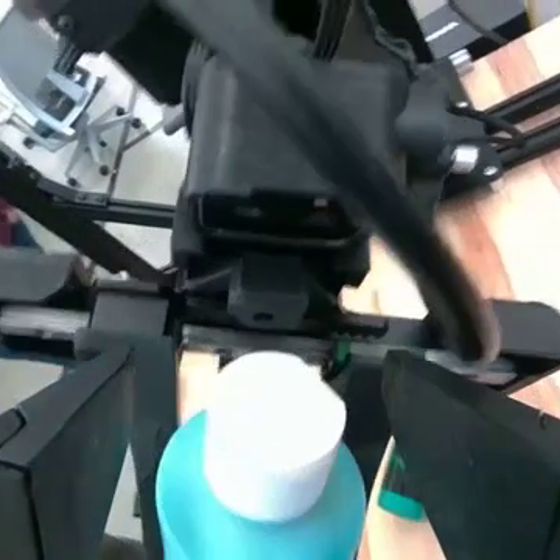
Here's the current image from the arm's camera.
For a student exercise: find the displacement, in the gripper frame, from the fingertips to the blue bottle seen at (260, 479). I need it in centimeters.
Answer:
left by 0.2 / down by 1.0 / back by 2.2
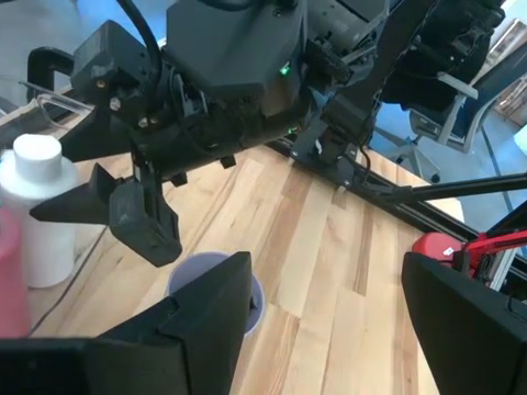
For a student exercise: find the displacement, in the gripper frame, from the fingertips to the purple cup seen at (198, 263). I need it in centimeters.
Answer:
left by 9.6 / down by 9.2 / forward by 15.9
